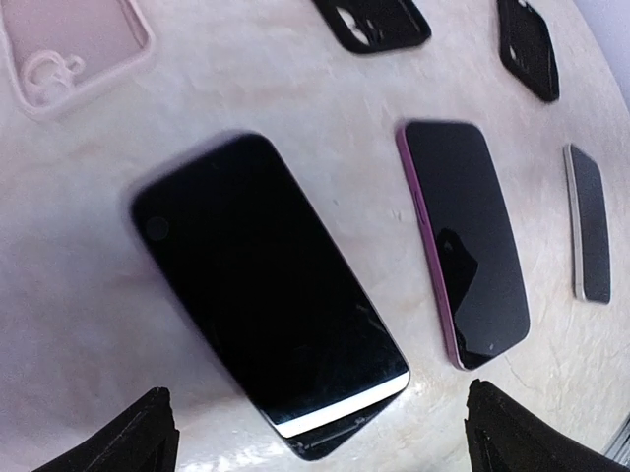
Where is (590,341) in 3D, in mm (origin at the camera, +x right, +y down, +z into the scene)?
(248, 95, 236)

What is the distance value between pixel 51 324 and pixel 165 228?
70 millimetres

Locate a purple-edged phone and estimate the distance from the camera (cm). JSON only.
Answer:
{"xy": [468, 242], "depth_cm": 18.6}

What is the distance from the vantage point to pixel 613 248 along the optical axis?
0.903 feet

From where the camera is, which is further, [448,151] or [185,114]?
[448,151]

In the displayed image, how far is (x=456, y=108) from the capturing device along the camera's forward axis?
214 mm

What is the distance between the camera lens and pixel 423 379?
0.564 ft

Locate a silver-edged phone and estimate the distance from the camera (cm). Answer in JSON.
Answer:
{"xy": [588, 222], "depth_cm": 24.3}

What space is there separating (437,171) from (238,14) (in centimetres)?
14.7

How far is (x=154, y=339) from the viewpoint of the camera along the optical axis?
5.22 inches

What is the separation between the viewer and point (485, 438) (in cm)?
8.1

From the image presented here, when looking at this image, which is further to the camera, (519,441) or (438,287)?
(438,287)

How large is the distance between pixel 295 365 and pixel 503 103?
0.24m

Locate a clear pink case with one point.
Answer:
(68, 48)

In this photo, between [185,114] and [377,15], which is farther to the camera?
[377,15]

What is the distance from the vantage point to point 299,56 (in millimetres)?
179

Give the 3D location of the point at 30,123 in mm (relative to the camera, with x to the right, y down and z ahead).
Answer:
(-141, -56, 124)

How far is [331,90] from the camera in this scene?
18.1cm

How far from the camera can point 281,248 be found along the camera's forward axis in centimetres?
15.1

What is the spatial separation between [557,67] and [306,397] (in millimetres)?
411
